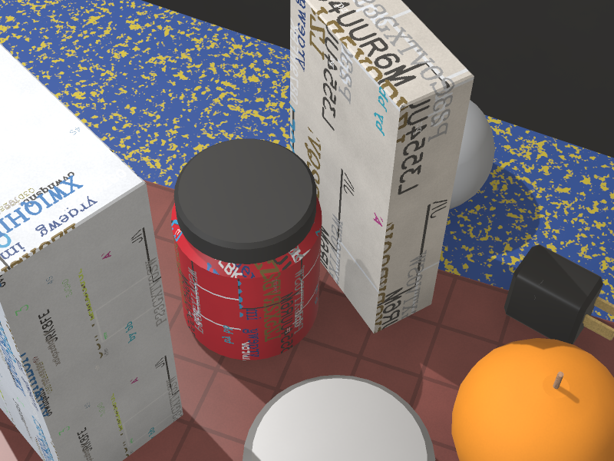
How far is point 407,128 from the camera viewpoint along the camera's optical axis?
1.453 ft

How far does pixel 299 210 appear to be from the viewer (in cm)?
48.8

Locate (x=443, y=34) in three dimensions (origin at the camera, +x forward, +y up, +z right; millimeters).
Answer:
(976, 172, 121)

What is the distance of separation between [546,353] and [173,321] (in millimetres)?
194

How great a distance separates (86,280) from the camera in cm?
40.5

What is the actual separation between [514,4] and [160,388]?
0.547 m

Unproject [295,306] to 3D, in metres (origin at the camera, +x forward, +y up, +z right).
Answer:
(0.524, -0.036, -0.005)

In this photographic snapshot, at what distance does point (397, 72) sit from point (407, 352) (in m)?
0.170

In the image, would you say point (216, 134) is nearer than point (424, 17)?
Yes

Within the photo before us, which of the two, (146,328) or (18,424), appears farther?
(18,424)

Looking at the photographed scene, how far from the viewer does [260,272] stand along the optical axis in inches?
19.28

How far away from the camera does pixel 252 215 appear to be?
48.5cm

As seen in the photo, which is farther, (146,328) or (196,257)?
(196,257)

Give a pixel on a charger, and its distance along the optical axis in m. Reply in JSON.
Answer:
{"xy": [556, 296], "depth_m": 0.534}

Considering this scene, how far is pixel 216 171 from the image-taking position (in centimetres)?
50.0

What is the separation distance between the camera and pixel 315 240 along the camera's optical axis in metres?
0.502

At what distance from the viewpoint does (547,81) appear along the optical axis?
964 millimetres

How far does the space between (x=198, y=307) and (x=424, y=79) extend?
16.2 centimetres
